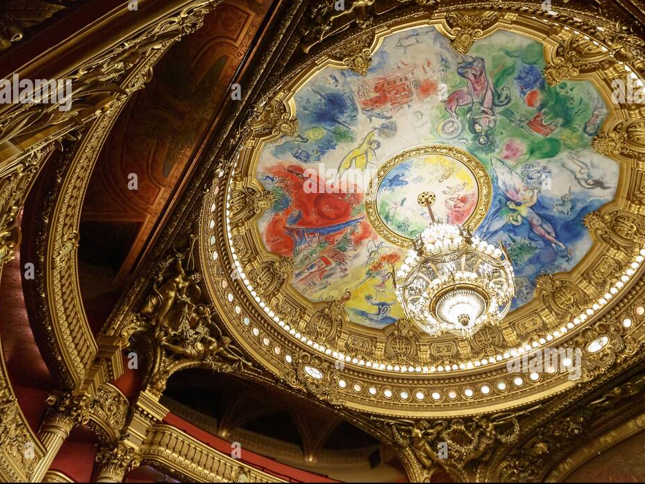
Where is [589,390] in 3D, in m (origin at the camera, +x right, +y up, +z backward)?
(4.89, -2.71, -10.52)

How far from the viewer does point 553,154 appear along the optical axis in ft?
33.6

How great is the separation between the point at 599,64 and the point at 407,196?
4032 millimetres

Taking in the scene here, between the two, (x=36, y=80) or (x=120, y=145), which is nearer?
(x=36, y=80)

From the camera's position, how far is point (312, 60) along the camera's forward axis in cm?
738

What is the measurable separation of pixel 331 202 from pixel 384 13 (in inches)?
176

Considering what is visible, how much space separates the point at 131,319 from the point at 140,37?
19.4ft

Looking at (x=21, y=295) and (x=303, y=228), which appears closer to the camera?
(x=21, y=295)

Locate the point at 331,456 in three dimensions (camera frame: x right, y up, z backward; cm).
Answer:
(20, -444, -1217)

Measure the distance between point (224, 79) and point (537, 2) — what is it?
4013mm

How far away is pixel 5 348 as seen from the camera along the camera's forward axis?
6.46 metres

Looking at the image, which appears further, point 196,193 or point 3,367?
point 196,193

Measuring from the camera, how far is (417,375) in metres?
11.6

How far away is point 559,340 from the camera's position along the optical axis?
438 inches

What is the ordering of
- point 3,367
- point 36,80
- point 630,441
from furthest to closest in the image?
point 630,441 > point 3,367 > point 36,80

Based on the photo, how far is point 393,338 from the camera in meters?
12.1

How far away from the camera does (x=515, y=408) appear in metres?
11.0

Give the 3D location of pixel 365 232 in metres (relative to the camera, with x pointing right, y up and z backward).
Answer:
(0.86, 0.20, -11.41)

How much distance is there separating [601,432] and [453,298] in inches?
177

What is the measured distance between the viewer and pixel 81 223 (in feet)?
27.8

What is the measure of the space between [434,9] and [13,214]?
531 cm

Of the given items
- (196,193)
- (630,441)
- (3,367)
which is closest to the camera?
(3,367)

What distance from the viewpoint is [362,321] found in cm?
1218
